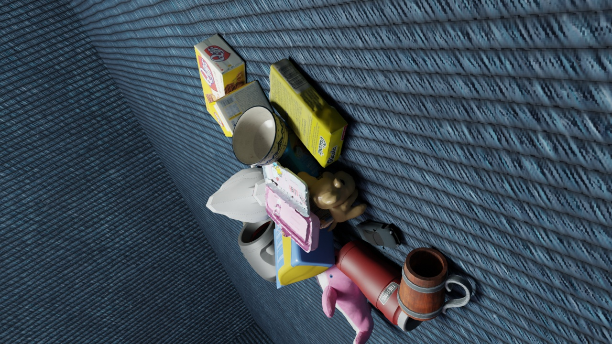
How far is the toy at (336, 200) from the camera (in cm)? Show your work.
Endpoints: (300, 172), (332, 229)
True size ≈ 12.3 cm
Size in the image = √((332 - 300)² + (229 - 172)²) = 65 px
Focal length ≈ 440 px
Depth = focal length · true size / size in the image = 440 · 12.3 / 65 = 83.3 cm
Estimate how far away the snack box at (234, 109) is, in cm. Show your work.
Endpoints: (217, 122), (264, 93)
True size ≈ 11.9 cm
Size in the image = √((264 - 217)² + (122 - 93)²) = 55 px
Depth = focal length · true size / size in the image = 440 · 11.9 / 55 = 95.2 cm
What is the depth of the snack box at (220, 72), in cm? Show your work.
Endpoints: (201, 41), (217, 120)
True size ≈ 19.0 cm
Size in the image = √((217 - 201)² + (120 - 41)²) = 81 px
Depth = focal length · true size / size in the image = 440 · 19.0 / 81 = 103.2 cm
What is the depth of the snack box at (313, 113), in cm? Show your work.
Endpoints: (270, 67), (340, 153)
True size ≈ 19.9 cm
Size in the image = √((340 - 270)² + (153 - 67)²) = 111 px
Depth = focal length · true size / size in the image = 440 · 19.9 / 111 = 78.9 cm
